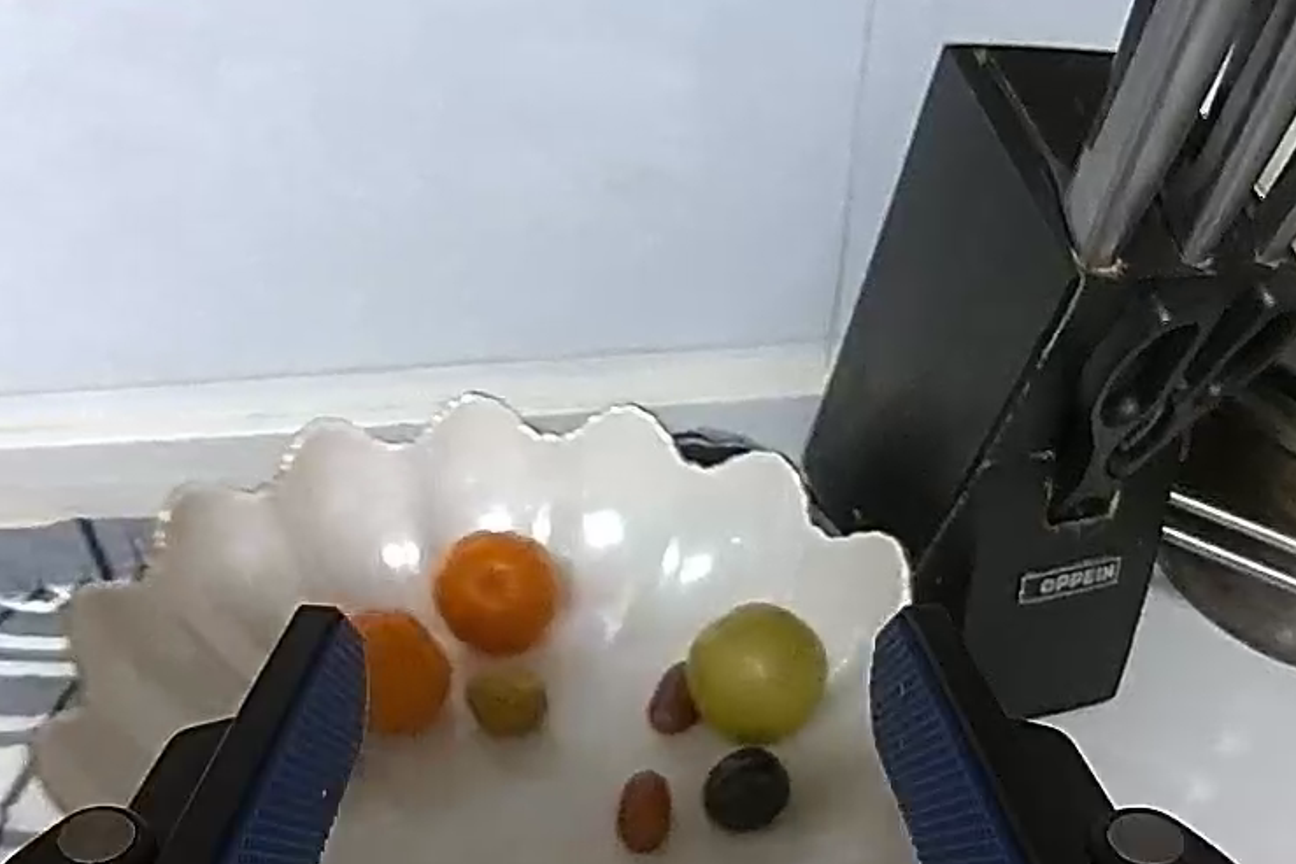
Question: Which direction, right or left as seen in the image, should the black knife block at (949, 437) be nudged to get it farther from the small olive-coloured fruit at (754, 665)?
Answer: right

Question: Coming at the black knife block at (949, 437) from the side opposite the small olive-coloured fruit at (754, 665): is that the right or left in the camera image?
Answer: right

